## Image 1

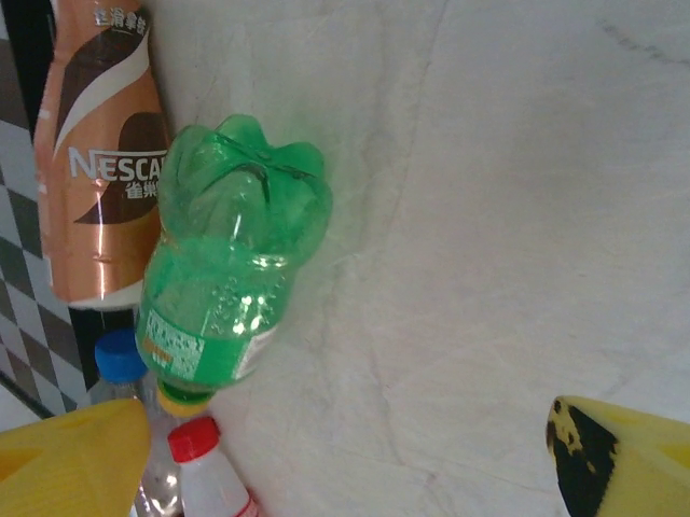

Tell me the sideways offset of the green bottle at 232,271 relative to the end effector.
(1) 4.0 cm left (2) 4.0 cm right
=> (1) 4.0 cm left
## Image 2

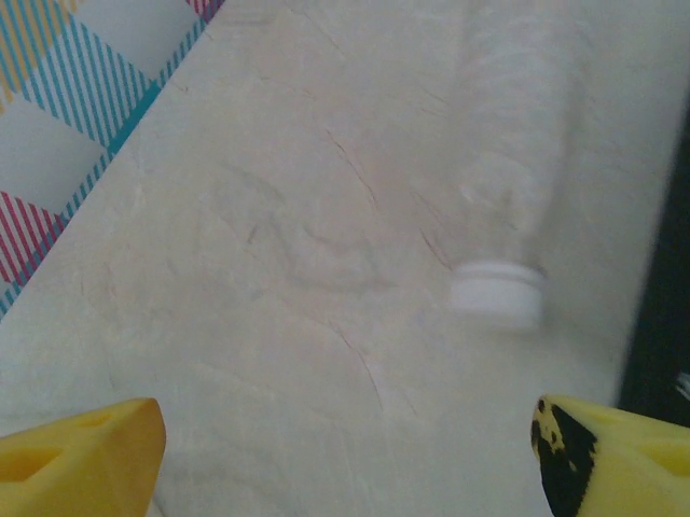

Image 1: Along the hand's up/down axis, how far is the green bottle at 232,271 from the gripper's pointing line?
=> 0.2 cm up
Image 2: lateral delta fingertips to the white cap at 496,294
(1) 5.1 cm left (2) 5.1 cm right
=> (2) 5.1 cm right
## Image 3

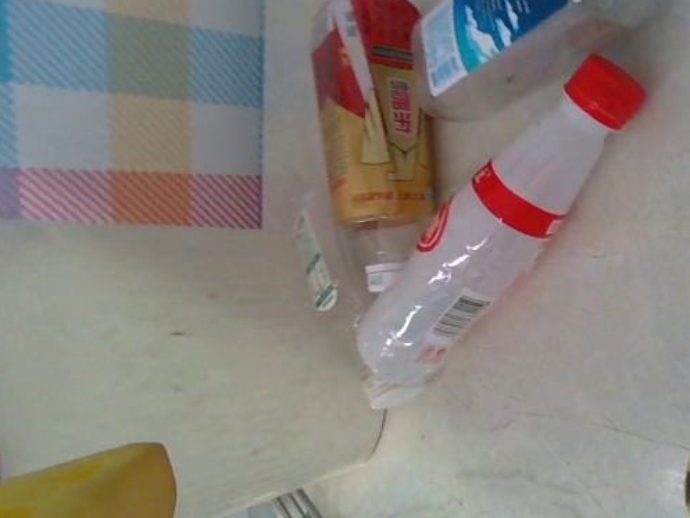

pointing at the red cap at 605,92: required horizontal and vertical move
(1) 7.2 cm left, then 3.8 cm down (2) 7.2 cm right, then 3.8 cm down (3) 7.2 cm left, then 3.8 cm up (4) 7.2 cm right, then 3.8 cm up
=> (4) 7.2 cm right, then 3.8 cm up
